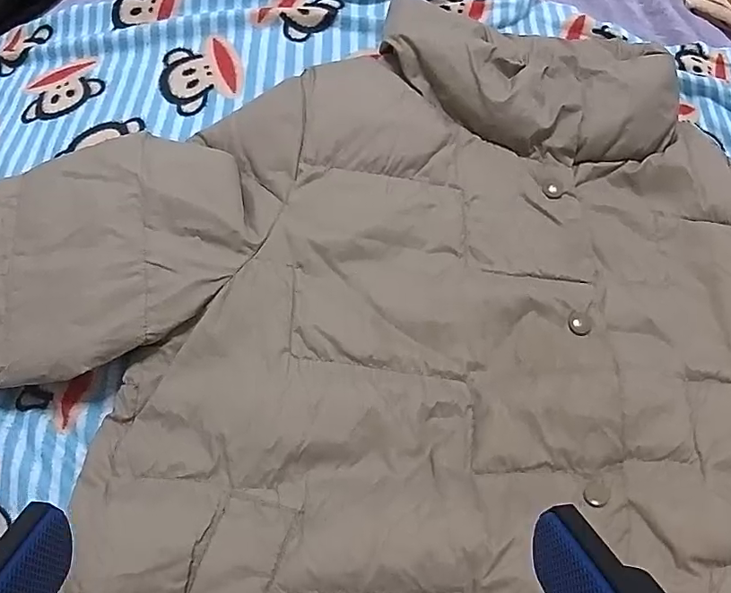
Question: Length of the straight line joining pixel (91, 200) and pixel (630, 235) in cm? Round it.
Answer: 36 centimetres.

Question: What's the straight distance from pixel (470, 298) over to pixel (381, 466) in cm? Round it.
Answer: 11 centimetres.

Question: Estimate how far from the lens the tan quilted jacket at pixel (429, 382) is. I need it in cm. Round it. It may not be in the frame, in which case answer "None".
Answer: 30 centimetres.

